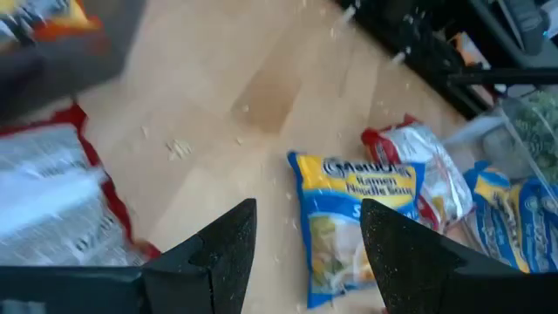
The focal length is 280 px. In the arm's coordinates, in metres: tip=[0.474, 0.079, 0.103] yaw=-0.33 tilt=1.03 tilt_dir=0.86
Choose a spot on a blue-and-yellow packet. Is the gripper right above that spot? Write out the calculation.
Blue-and-yellow packet: pixel (337, 181)
Going straight down, the gripper lands at: (211, 264)
Offset right in the image ≈ 0.085 m
Offset up in the image ≈ 0.067 m
Image right, in the arm's axes = (cos(yaw), sin(yaw)) = (cos(-0.33), sin(-0.33)) = (0.946, -0.324)
Image up, in the arm's axes = (-sin(yaw), cos(yaw)) = (0.324, 0.946)
Move = offset right × image right + offset up × image up = 0.085 × (0.946, -0.324) + 0.067 × (0.324, 0.946) = (0.102, 0.036) m
Goal = tip + move = (0.474, 0.079) + (0.102, 0.036) = (0.576, 0.115) m
Length of the move = √(0.102² + 0.036²) = 0.108 m
Lined up (within 0.02 m)? 0.108 ≥ 0.02, so no
